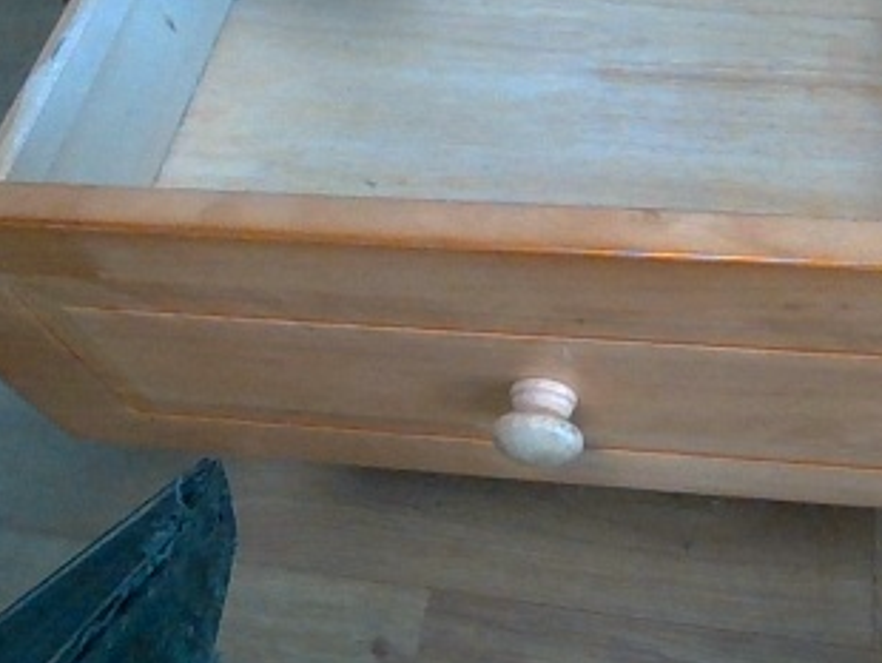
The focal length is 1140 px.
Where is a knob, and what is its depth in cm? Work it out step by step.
Location: (536, 433)
Edges: (537, 379), (537, 465)
Size in the image = 465 - 379 = 86 px
Physical size ≈ 2.3 cm
Distance = focal length × physical size / size in the image = 1140 × 2.3 / 86 = 30.5 cm
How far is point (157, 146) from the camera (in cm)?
42.3
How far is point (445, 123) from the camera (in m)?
0.427
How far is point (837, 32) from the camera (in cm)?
42.8
